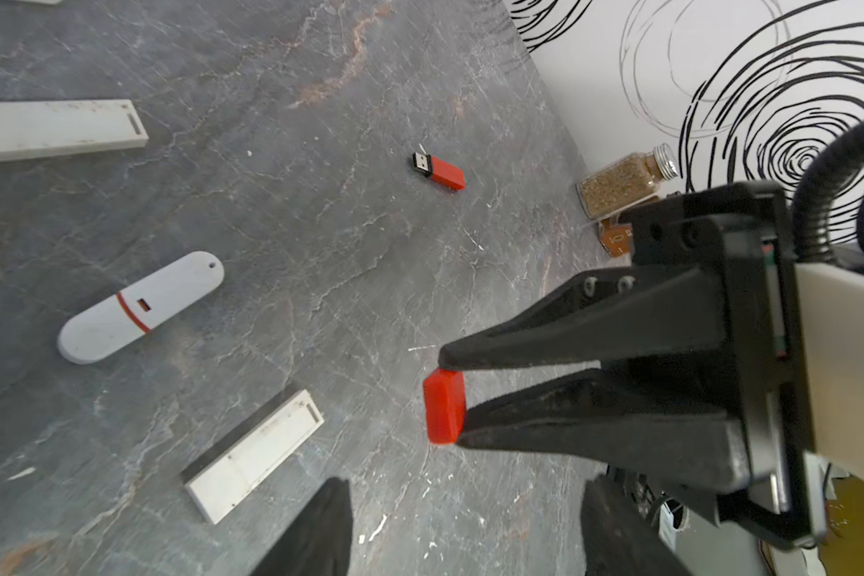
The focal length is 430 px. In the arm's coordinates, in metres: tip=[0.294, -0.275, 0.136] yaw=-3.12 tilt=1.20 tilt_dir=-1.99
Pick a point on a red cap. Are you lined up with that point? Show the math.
Red cap: pixel (445, 381)
Where the gripper would land if lowered vertically: (232, 507)
Error right in the picture: about 0.005 m
Error up in the picture: about 0.026 m
Picture right, in the arm's axes = (cos(yaw), sin(yaw)) = (cos(-3.12), sin(-3.12)) = (-1.000, -0.022)
Picture up, in the arm's axes = (-sin(yaw), cos(yaw)) = (0.022, -1.000)
Move = error right * picture right + error up * picture up = 0.005 * (-1.000, -0.022) + 0.026 * (0.022, -1.000) = (-0.004, -0.026) m
Target = tip + move = (0.294, -0.275) + (-0.004, -0.026) = (0.290, -0.301) m
Distance to move = sqrt((-0.004)^2 + (-0.026)^2) = 0.026 m
Lined up (within 0.02 m)? 0.026 >= 0.02, so no
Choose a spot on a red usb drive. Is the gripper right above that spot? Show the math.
Red usb drive: pixel (437, 170)
Where the gripper would land if lowered vertically: (232, 507)
Error right in the picture: about 0.097 m
Error up in the picture: about 0.219 m
Picture right, in the arm's axes = (cos(yaw), sin(yaw)) = (cos(-3.12), sin(-3.12)) = (-1.000, -0.022)
Picture up, in the arm's axes = (-sin(yaw), cos(yaw)) = (0.022, -1.000)
Move = error right * picture right + error up * picture up = 0.097 * (-1.000, -0.022) + 0.219 * (0.022, -1.000) = (-0.092, -0.221) m
Target = tip + move = (0.294, -0.275) + (-0.092, -0.221) = (0.202, -0.496) m
Distance to move = sqrt((-0.092)^2 + (-0.221)^2) = 0.239 m
Lined up (within 0.02 m)? 0.239 >= 0.02, so no
